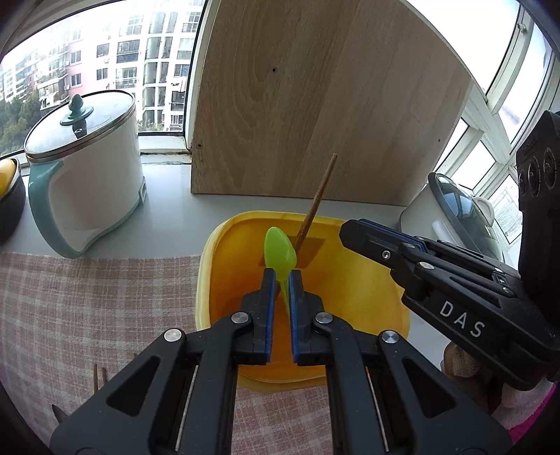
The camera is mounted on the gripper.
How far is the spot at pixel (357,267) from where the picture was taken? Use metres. 0.186 metres, roughly.
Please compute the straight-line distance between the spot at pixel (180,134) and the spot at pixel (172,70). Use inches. Straight line: 5.3 inches.
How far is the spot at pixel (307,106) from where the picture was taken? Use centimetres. Depth: 27.7 centimetres.
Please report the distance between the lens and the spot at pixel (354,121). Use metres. About 0.311 metres.
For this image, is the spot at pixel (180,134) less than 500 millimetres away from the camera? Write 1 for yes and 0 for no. 1
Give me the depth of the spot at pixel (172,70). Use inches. It's roughly 10.8 inches from the lens.
